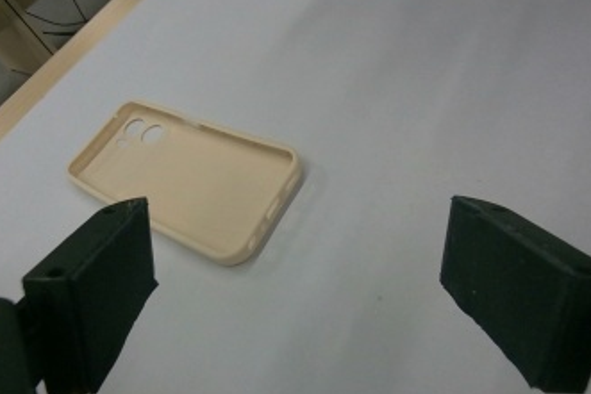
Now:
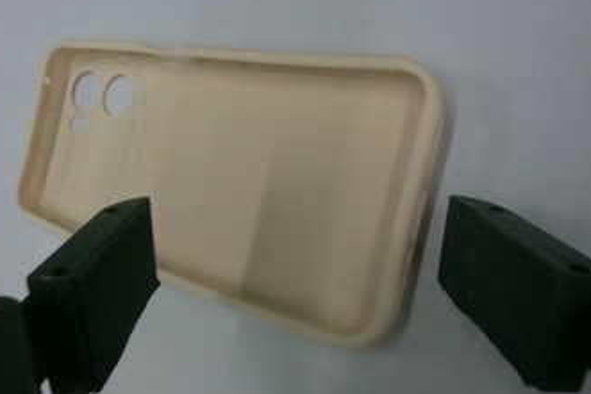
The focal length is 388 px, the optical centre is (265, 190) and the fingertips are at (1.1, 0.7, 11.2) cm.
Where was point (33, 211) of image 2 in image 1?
[75, 176]
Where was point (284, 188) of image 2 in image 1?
[221, 194]
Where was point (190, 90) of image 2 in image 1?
[192, 140]
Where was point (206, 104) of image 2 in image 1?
[197, 149]
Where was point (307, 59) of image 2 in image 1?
[253, 138]
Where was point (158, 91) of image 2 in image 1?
[174, 138]
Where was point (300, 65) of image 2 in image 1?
[249, 140]
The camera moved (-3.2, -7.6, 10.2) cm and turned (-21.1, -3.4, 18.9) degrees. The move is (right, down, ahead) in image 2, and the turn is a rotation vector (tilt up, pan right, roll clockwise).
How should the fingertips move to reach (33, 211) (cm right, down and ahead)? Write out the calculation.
Match in image 1: (75, 176)
Lens distortion: small
Corrected for the turn = (75, 176) rotated by (21.1, 3.4, -18.9) degrees = (75, 93)
Parallax in y = 93 − 211 = -118 px
Pixels from centre = 93 − 190 = -97 px
Depth = (focal length × move down − pixels from centre × move ahead) / parallax = (388 × (-7.6) − (-97) × 10.2) / (-118) = (-2948.8 − (-989.4)) / (-118) = -1959.4 / (-118) = 16.6 cm
Right of the camera = (x − centre x) × depth / focal length = (33 − 265) × 16.6 / 388 = -9.9 cm
Down from the camera = (y − centre y) × depth / focal length = (211 − 190) × 16.6 / 388 = 0.9 cm
Offset = (right, down, depth) − fingertips = (-9.9, 0.9, 16.6) − (1.1, 0.7, 11.2) = (-11.0, 0.2, 5.4) cm
Would the fingertips close on that exact spot? no
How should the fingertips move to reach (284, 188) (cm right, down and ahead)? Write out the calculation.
Match in image 1: (221, 194)
Lens distortion: small
Corrected for the turn = (221, 194) rotated by (21.1, 3.4, -18.9) degrees = (221, 59)
Parallax in y = 59 − 188 = -129 px
Pixels from centre = 59 − 190 = -131 px
Depth = (focal length × move down − pixels from centre × move ahead) / parallax = (388 × (-7.6) − (-131) × 10.2) / (-129) = (-2948.8 − (-1336.2)) / (-129) = -1612.6 / (-129) = 12.5 cm
Right of the camera = (x − centre x) × depth / focal length = (284 − 265) × 12.5 / 388 = 0.6 cm
Down from the camera = (y − centre y) × depth / focal length = (188 − 190) × 12.5 / 388 = -0.1 cm
Offset = (right, down, depth) − fingertips = (0.6, -0.1, 12.5) − (1.1, 0.7, 11.2) = (-0.5, -0.8, 1.3) cm
Would the fingertips close on that exact spot? maybe
